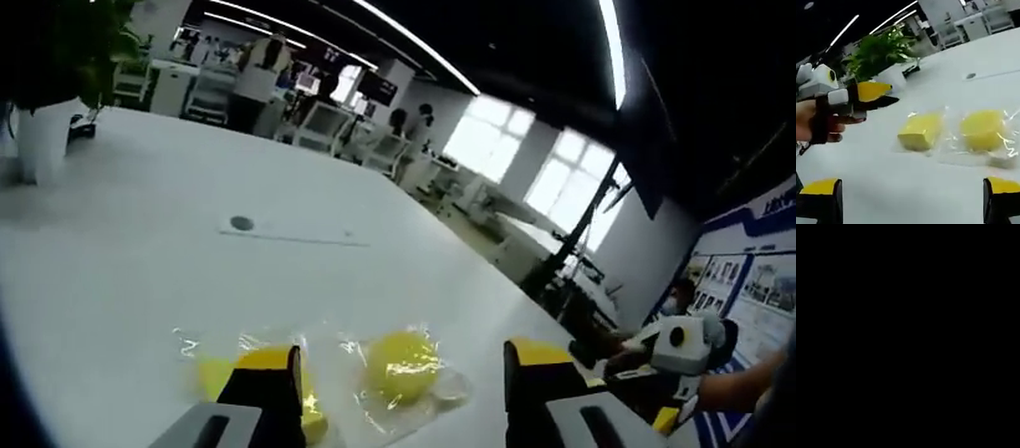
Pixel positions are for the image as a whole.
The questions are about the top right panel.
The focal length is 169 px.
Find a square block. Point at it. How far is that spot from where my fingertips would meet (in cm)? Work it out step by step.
Where the fingertips would meet: at (926, 176), depth ≈ 12.8 cm
Square block: at (921, 131), depth ≈ 35.2 cm
Ahead = object depth - fingertip depth = 35.2 - 12.8 = 22.4 cm
Right of the fingertips ≈ 0.8 cm
Down from the fingertips ≈ -0.4 cm
Straight-line distance = √(ahead² + right² + down²) = √(22.4² + 0.8² + (-0.4)²) = 22.4 cm
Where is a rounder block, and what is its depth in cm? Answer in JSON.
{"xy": [981, 129], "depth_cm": 26.3}
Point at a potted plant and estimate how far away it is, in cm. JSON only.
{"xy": [883, 55], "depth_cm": 78.3}
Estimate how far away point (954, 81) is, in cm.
60.1
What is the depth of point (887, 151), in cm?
43.3
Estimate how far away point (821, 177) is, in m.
0.484
